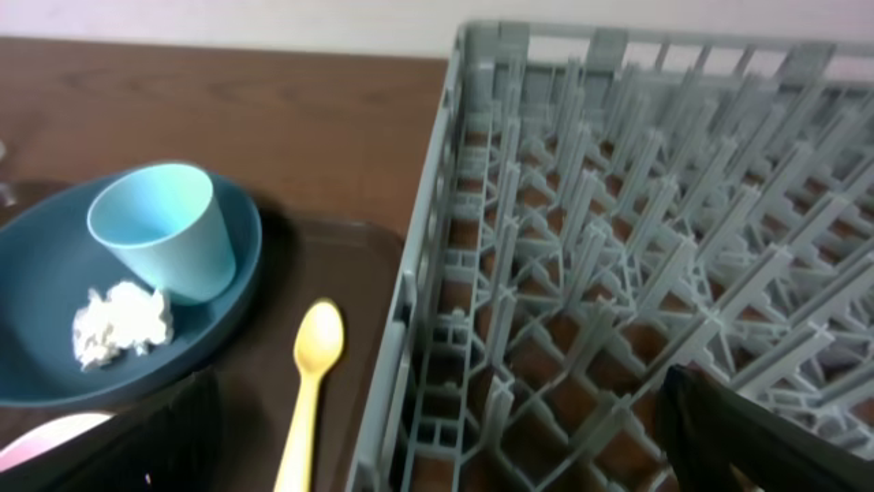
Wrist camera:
(1) Would moving the gripper 0.1 meters in its pointing direction leave it still before the spoon at x=320, y=332?
Solution: yes
(2) Is the cup within a radius of 0.6 meters around the gripper fingertips?
Solution: yes
(3) what sideways move puts the gripper in line with the spoon at x=320, y=332 in metres? Just the number. Positive means right.
Solution: -0.081
